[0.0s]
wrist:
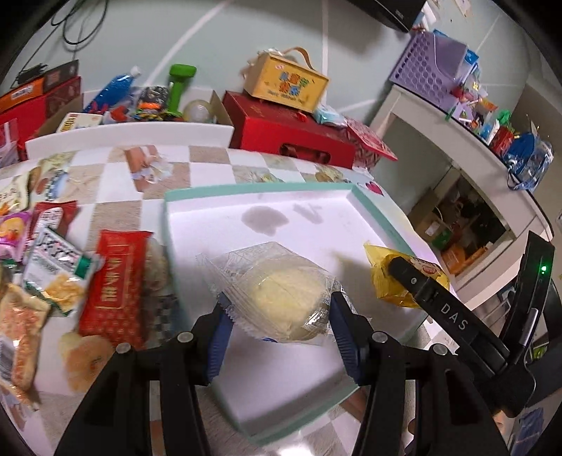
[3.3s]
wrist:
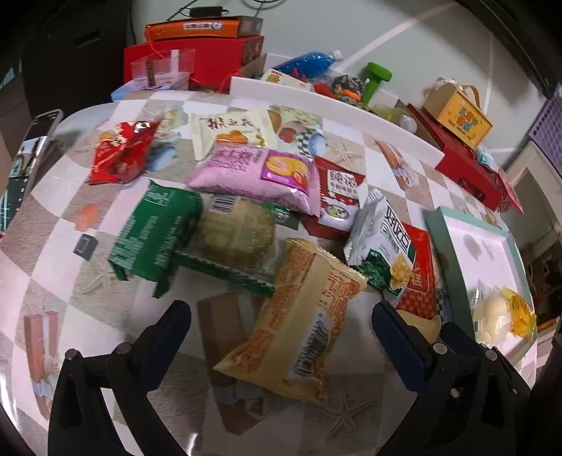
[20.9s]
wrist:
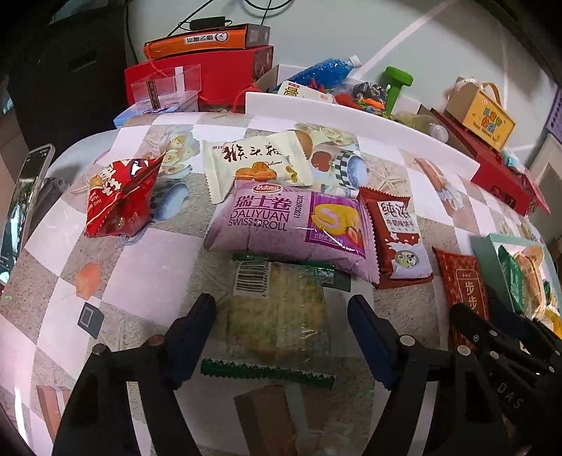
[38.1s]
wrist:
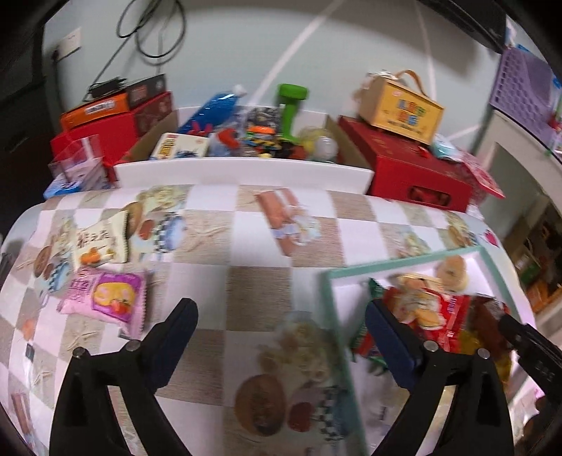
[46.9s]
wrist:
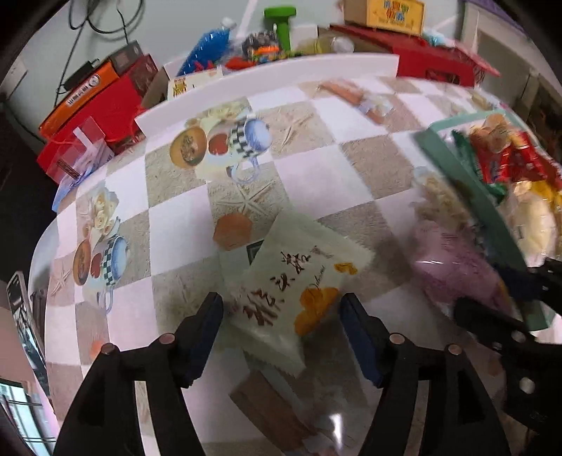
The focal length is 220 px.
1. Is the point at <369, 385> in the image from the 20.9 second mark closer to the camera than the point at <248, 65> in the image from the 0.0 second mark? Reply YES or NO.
YES.
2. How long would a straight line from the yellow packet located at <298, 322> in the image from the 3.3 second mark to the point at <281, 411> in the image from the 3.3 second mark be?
0.065 m.
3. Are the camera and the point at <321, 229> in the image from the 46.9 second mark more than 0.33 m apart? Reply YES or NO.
NO.
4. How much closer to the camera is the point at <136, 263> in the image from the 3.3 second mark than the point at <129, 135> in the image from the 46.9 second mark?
0.195 m.
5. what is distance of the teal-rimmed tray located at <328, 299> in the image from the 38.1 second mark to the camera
0.183 m.
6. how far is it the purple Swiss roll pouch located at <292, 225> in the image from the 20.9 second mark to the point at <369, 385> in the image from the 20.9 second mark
0.107 m.
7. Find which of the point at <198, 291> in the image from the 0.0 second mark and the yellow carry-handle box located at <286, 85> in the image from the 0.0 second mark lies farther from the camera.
The yellow carry-handle box located at <286, 85> in the image from the 0.0 second mark.
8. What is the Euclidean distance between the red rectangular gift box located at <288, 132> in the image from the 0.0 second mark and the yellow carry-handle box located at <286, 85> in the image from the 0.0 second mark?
0.184 m.
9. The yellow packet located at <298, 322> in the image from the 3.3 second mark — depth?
0.105 m.
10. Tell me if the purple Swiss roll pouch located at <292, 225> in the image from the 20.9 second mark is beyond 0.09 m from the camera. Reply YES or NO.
YES.
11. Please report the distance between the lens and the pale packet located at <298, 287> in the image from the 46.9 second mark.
0.115 m.
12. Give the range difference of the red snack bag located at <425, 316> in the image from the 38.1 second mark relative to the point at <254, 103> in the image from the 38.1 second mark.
-0.365 m.
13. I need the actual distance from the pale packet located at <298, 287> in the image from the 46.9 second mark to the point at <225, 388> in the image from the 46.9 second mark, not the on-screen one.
0.082 m.
